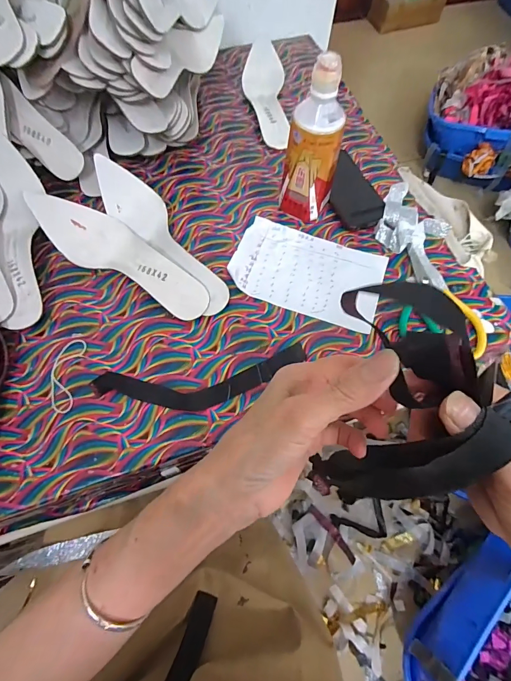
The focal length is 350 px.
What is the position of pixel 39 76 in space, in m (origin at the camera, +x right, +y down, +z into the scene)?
(-0.293, -0.358, 0.476)

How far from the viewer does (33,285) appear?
17.55 inches

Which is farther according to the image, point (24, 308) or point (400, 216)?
point (400, 216)

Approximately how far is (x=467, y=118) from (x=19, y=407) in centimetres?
184.7

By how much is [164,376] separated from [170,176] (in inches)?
13.81

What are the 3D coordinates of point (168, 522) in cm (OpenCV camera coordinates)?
(-5.1, 10.7, 20.5)

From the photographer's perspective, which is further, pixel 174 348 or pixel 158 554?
pixel 174 348

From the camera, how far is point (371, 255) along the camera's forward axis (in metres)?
0.508

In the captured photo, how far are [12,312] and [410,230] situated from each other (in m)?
0.537

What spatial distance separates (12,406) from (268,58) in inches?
29.26

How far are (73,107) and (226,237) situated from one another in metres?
0.347

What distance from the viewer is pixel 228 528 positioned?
209 mm

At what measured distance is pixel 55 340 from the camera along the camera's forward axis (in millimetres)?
441

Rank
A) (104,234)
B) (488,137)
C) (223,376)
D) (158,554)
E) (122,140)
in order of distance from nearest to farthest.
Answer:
(158,554)
(223,376)
(104,234)
(122,140)
(488,137)

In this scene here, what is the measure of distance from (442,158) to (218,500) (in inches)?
70.33

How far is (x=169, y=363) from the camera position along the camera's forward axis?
1.417 ft

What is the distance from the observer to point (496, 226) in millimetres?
1421

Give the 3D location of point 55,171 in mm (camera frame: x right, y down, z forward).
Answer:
(-303, -255, 529)

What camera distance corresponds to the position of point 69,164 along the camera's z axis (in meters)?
0.523

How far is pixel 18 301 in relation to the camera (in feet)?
1.435

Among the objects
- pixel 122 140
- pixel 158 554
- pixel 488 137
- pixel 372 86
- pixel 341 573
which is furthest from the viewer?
pixel 372 86

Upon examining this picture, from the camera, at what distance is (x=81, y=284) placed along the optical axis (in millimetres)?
478
